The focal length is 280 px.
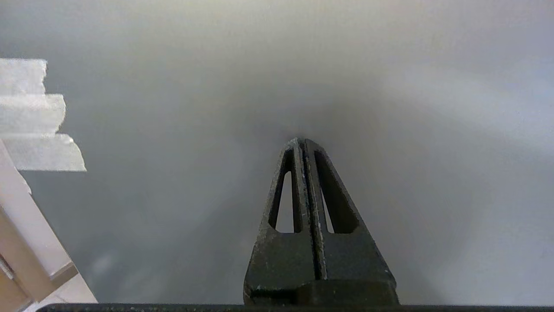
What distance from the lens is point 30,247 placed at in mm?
1176

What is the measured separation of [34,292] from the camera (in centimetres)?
121.1

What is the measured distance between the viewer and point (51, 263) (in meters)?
1.25

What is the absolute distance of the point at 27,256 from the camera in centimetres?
117.3

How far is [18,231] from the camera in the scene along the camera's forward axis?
113.3cm

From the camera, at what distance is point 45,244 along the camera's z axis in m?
1.22

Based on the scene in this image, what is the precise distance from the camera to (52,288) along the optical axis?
1.25 meters
